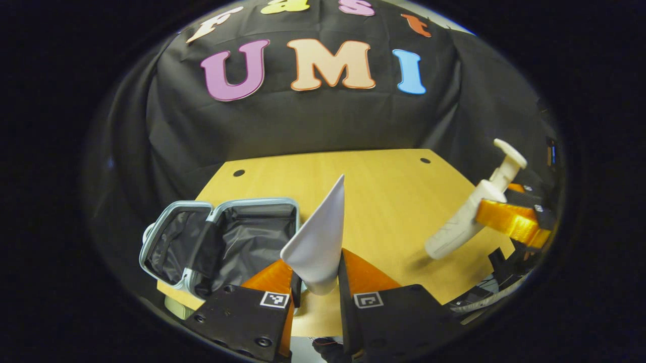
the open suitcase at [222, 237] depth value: 331 mm.
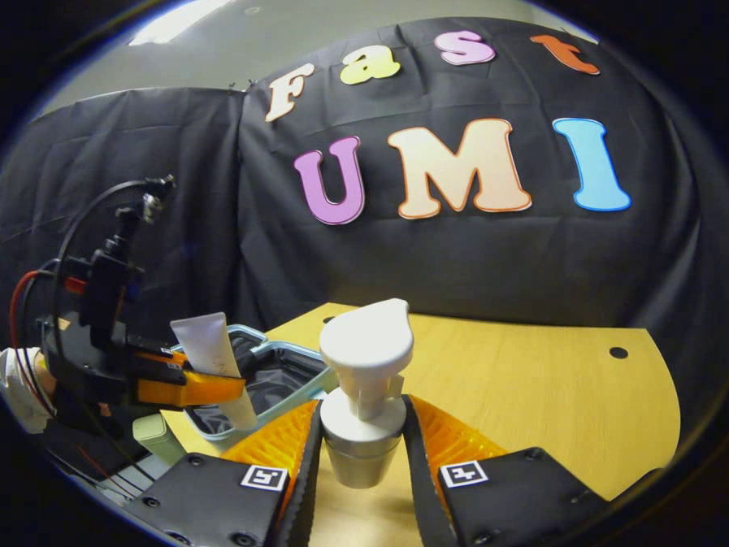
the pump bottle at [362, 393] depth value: 94 mm.
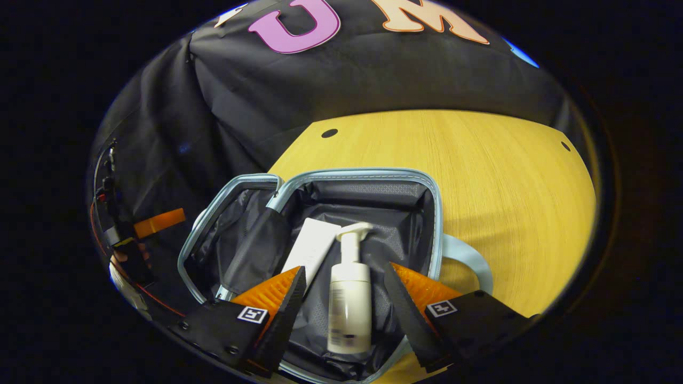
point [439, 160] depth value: 307 mm.
